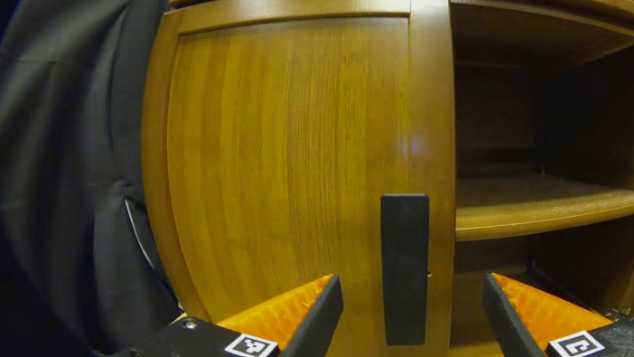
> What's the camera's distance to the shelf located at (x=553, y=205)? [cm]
Around 22.3 centimetres
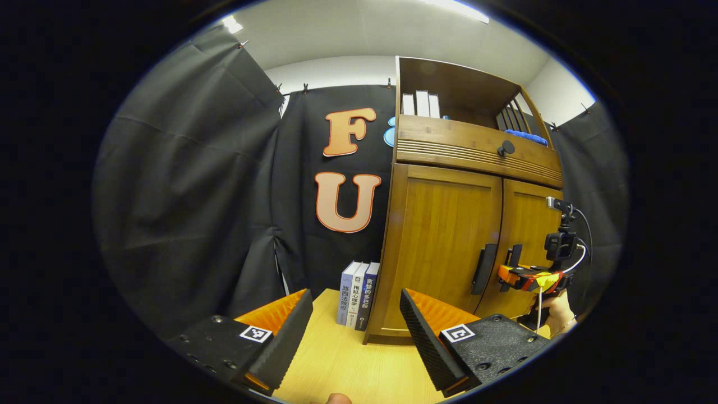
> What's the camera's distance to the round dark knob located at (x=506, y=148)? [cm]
Around 30.1 centimetres
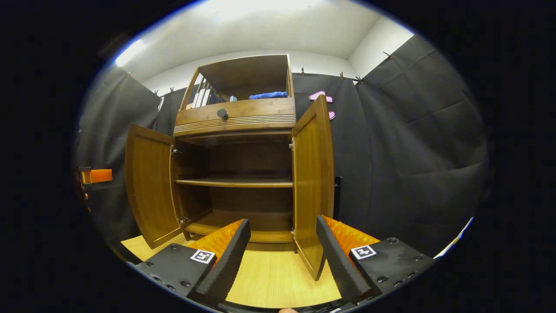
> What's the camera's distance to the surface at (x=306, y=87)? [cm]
Around 104.3 centimetres
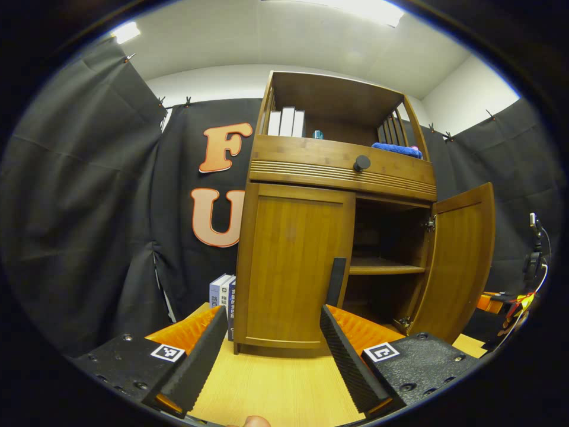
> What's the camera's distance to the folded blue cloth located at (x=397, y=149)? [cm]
Around 50.1 centimetres
